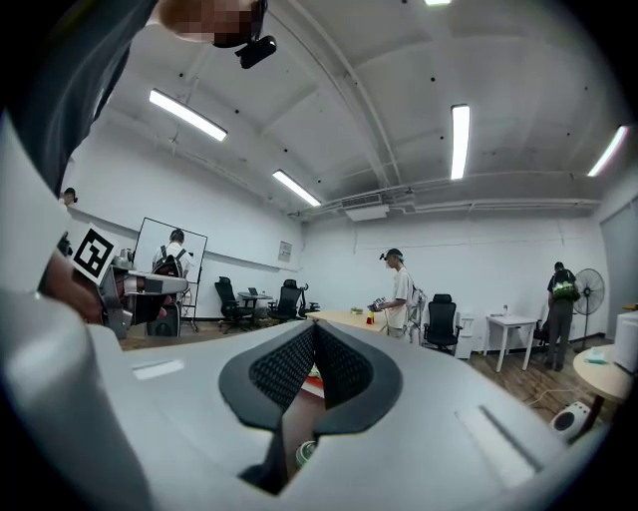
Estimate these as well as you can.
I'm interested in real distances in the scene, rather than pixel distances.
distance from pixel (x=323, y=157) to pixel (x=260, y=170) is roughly 1.41 m
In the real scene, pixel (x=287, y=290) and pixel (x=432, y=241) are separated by 3.42 m, point to point.
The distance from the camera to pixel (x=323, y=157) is 2.66 m.
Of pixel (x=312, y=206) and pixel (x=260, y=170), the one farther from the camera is pixel (x=312, y=206).
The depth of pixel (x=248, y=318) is 3.24 m.
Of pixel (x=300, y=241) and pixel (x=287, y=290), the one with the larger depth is pixel (x=300, y=241).
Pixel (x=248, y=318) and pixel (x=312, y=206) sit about 3.30 m from each other.
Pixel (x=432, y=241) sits 2.75 m from the camera.
